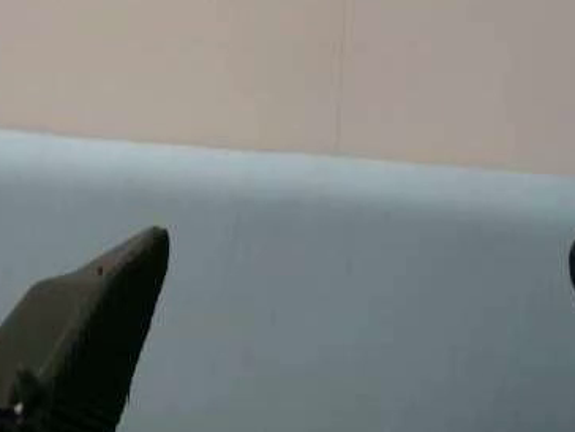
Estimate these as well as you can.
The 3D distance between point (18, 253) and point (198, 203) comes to 0.273 m.
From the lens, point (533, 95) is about 0.727 m away.
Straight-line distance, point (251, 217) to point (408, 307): 0.251 m.
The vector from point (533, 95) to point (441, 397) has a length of 0.364 m.
